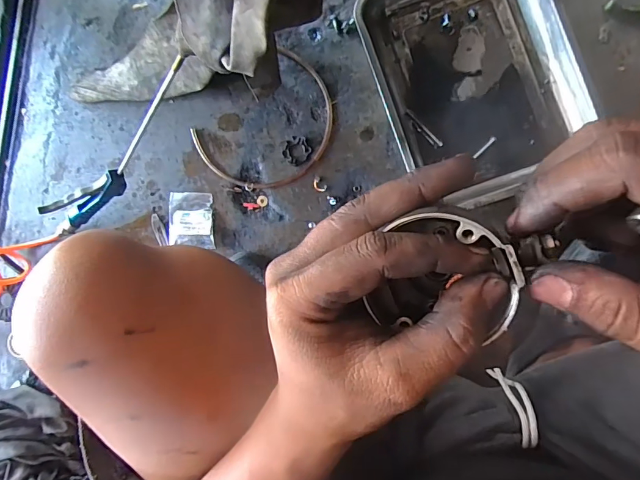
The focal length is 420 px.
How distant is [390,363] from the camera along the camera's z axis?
16.7cm

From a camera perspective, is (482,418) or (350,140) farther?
(350,140)

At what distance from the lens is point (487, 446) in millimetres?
335

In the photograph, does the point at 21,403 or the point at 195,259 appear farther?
the point at 21,403

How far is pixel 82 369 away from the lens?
0.228 meters

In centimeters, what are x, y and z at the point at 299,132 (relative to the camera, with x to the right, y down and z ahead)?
(-3.3, -16.6, 64.5)

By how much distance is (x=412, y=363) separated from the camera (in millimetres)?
166

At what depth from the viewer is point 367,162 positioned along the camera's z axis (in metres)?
0.631

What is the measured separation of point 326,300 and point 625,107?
2.128 ft

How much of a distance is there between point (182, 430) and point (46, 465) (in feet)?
1.734

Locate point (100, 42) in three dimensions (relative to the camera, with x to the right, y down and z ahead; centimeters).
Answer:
(-37.0, -33.3, 67.3)

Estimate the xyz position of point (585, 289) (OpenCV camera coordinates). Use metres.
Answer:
(0.094, 0.018, 0.158)

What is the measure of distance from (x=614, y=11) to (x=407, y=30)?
274mm

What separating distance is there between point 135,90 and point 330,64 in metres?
0.313

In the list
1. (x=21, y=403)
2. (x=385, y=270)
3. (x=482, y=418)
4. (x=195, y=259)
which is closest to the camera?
(x=385, y=270)

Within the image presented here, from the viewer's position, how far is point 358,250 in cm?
16.6

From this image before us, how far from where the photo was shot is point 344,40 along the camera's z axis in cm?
64.5

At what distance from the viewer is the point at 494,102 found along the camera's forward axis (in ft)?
2.087

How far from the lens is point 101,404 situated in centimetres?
23.9

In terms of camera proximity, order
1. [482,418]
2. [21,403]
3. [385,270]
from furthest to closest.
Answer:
1. [21,403]
2. [482,418]
3. [385,270]

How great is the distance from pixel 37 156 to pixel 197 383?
631 mm

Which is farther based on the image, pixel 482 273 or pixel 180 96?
pixel 180 96

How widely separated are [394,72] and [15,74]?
648mm
